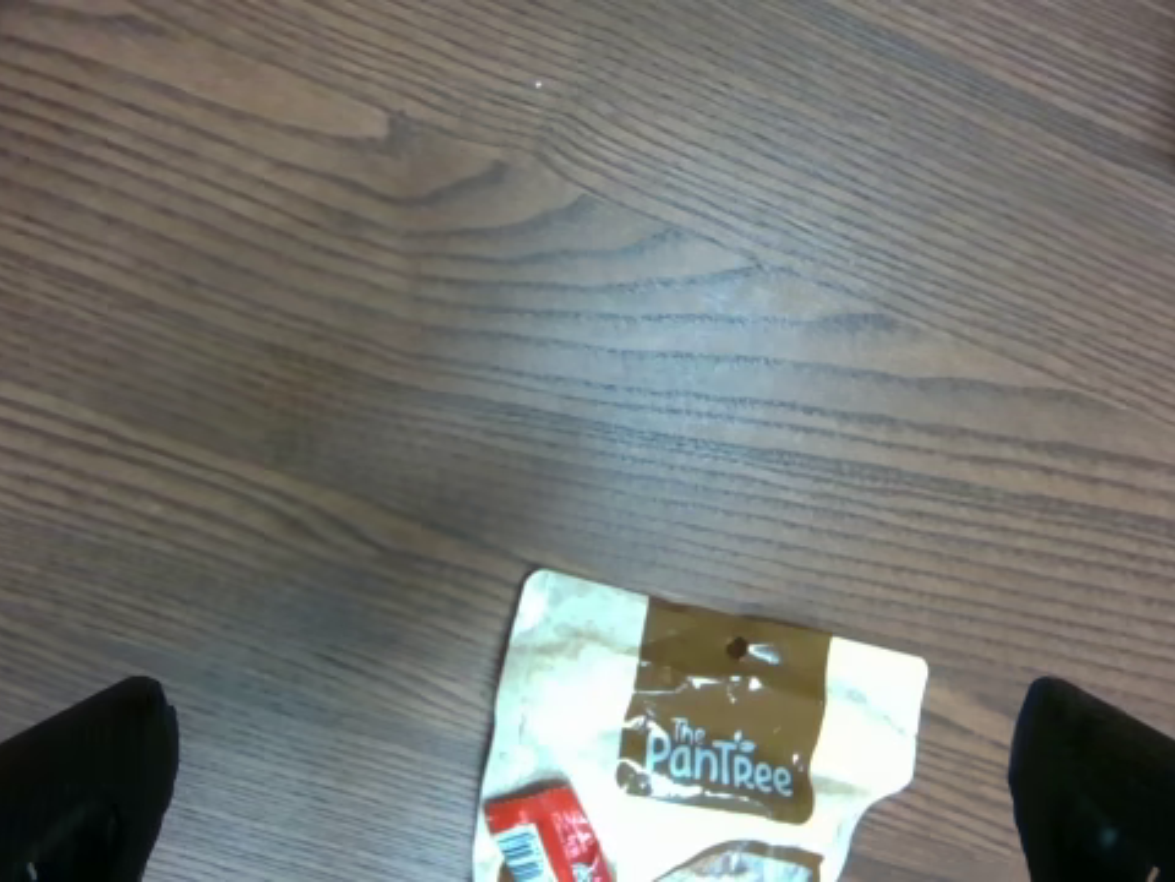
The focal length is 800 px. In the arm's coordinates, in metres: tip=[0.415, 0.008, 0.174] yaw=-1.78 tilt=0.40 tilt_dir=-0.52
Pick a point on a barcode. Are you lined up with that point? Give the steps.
Barcode: pixel (520, 846)
Spot straight below the gripper: (511, 501)
Offset right in the picture ≈ 0.003 m
Offset up in the picture ≈ -0.114 m
Picture right, in the arm's axes = (cos(yaw), sin(yaw)) = (cos(-1.78), sin(-1.78)) = (-0.208, -0.978)
Picture up, in the arm's axes = (-sin(yaw), cos(yaw)) = (0.978, -0.208)
Move = offset right * picture right + offset up * picture up = 0.003 * (-0.208, -0.978) + (-0.114) * (0.978, -0.208) = (-0.112, 0.021) m
New position = tip + move = (0.415, 0.008) + (-0.112, 0.021) = (0.303, 0.029) m
Distance to move = sqrt((-0.112)^2 + 0.021^2) = 0.114 m
Lined up (within 0.02 m)? 0.114 >= 0.02, so no
